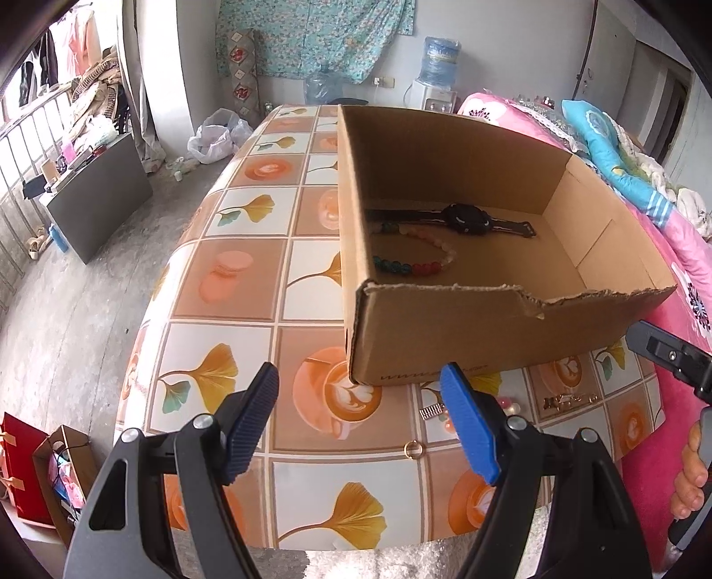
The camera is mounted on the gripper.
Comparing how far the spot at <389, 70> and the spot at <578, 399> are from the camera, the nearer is the spot at <578, 399>.
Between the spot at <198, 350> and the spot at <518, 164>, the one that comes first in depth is the spot at <198, 350>.
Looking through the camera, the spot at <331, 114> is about 0.49 meters away.
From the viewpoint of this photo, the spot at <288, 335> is 0.20 meters away.
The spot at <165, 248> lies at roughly 0.88 meters from the camera.
